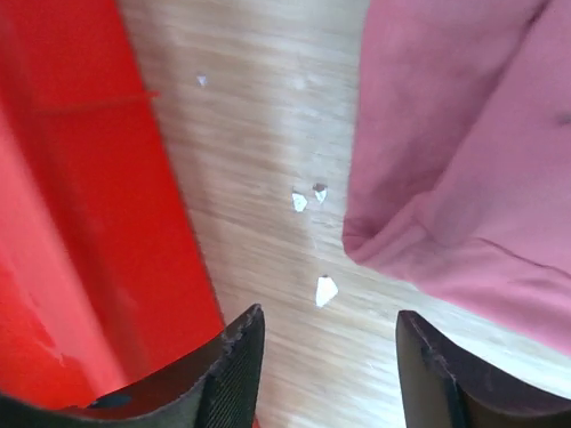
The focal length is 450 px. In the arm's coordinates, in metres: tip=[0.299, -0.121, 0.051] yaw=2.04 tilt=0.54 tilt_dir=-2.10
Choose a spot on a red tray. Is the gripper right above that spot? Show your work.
Red tray: pixel (57, 218)
Spot straight below the gripper: (365, 270)
Error right in the image ≈ -0.072 m
Error up in the image ≈ 0.038 m
Image right, in the arm's axes = (cos(yaw), sin(yaw)) = (cos(2.04), sin(2.04)) = (-0.452, 0.892)
Image up, in the arm's axes = (-sin(yaw), cos(yaw)) = (-0.892, -0.452)
Move = error right · image right + error up · image up = -0.072 · (-0.452, 0.892) + 0.038 · (-0.892, -0.452) = (-0.001, -0.081) m
Goal = tip + move = (0.299, -0.121) + (-0.001, -0.081) = (0.298, -0.202) m
Distance to move = √((-0.001)² + (-0.081)²) = 0.081 m
Lined up (within 0.02 m)? 0.081 ≥ 0.02, so no
